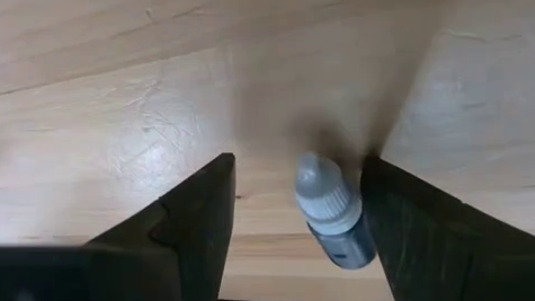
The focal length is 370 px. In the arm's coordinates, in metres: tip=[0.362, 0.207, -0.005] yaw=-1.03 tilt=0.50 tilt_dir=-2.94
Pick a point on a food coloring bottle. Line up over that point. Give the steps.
Food coloring bottle: at (331, 215)
Where the gripper would land: (304, 166)
Error right in the image: about 0.009 m
Error up in the image: about -0.006 m
Image right, in the arm's axes = (cos(yaw), sin(yaw)) = (cos(-1.03), sin(-1.03)) = (0.515, -0.857)
Image up, in the arm's axes = (-sin(yaw), cos(yaw)) = (0.857, 0.515)
Move = error right * image right + error up * image up = 0.009 * (0.515, -0.857) + (-0.006) * (0.857, 0.515) = (-0.001, -0.011) m
Target = tip + move = (0.362, 0.207) + (-0.001, -0.011) = (0.361, 0.196) m
Length of the move = sqrt((-0.001)^2 + (-0.011)^2) = 0.011 m
Lined up to begin with (within 0.02 m)? 0.011 < 0.02, so yes
